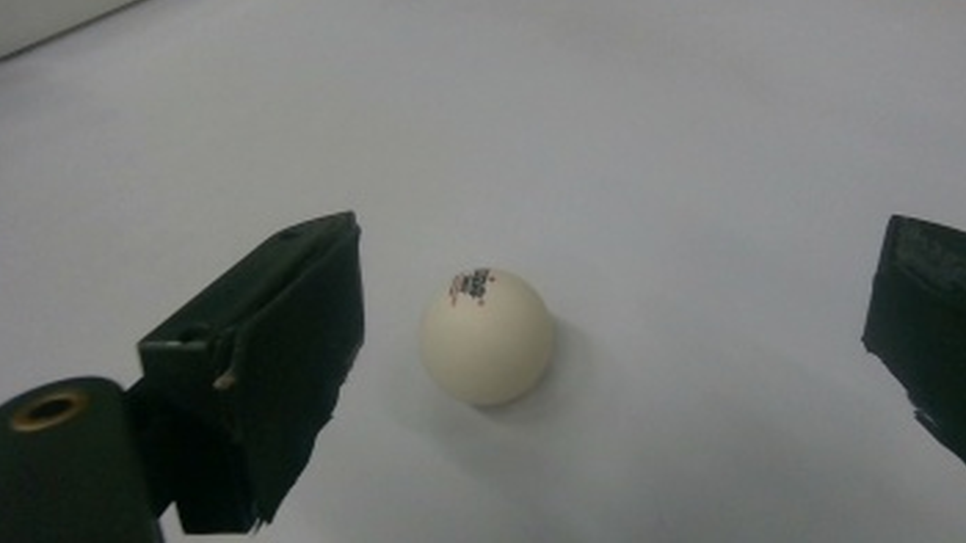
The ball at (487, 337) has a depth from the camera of 16 cm.
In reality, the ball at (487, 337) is 4 cm wide.
